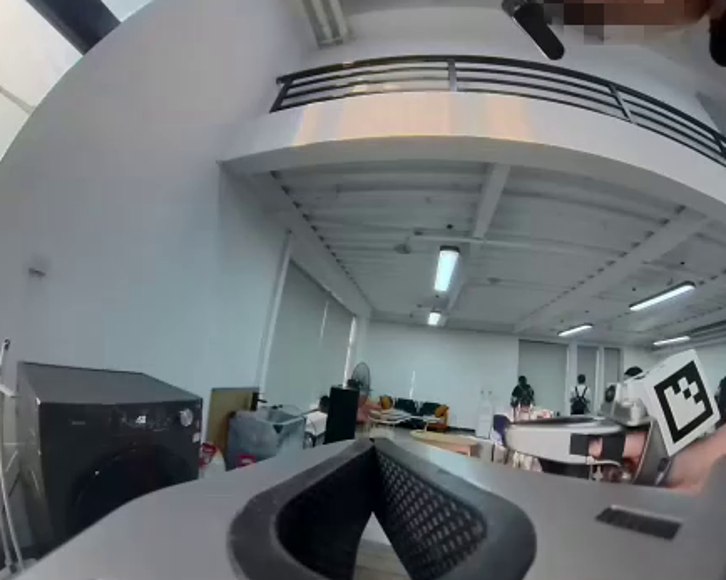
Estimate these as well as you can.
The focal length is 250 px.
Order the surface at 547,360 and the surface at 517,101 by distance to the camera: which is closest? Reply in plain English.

From the camera's viewpoint, the closer of the surface at 547,360 and the surface at 517,101 is the surface at 517,101.

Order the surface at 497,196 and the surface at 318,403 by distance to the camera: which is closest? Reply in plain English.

From the camera's viewpoint, the closer of the surface at 497,196 and the surface at 318,403 is the surface at 497,196.

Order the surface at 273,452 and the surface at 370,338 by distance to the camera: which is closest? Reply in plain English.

From the camera's viewpoint, the closer of the surface at 273,452 and the surface at 370,338 is the surface at 273,452.

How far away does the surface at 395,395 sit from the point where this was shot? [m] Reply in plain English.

Measured from the camera, the surface at 395,395 is 5.81 metres away.

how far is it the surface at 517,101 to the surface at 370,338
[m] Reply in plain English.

The straight-line distance between the surface at 517,101 and the surface at 370,338 is 5.72 metres.

